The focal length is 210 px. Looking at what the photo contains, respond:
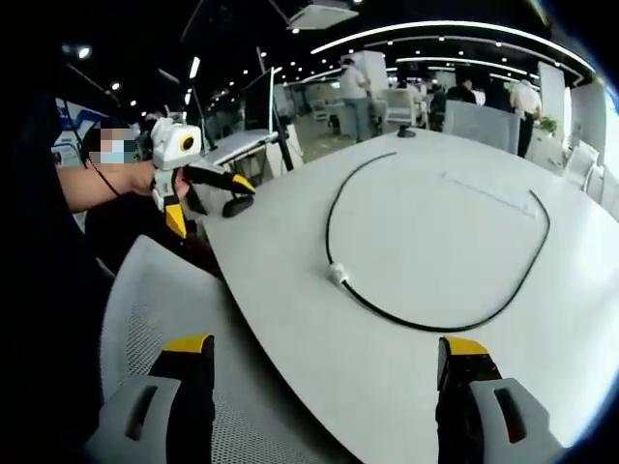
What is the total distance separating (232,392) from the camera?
181 mm

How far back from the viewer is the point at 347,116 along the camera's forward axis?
3.292 metres

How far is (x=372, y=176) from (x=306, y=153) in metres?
3.141

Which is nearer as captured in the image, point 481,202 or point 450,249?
point 450,249

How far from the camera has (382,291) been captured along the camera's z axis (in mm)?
264

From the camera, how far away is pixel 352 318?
0.798ft

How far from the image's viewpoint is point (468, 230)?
307 millimetres

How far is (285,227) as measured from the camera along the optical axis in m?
0.429

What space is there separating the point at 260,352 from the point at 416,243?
0.966ft

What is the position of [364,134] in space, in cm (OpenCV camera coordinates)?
(79.9, -187.7, 323.2)

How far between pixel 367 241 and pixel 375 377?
224mm

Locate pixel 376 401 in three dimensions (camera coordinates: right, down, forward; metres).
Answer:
(0.059, 0.166, 0.157)

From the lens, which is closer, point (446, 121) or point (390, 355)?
point (390, 355)

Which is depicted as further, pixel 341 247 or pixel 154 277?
pixel 341 247

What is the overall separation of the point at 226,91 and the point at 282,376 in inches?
207.69

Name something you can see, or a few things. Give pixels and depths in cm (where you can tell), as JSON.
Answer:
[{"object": "gland", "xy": [338, 274], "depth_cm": 28.6}, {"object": "mesh chair", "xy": [165, 320]}]

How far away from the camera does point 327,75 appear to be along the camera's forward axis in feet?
13.411

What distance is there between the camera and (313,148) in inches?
137.02
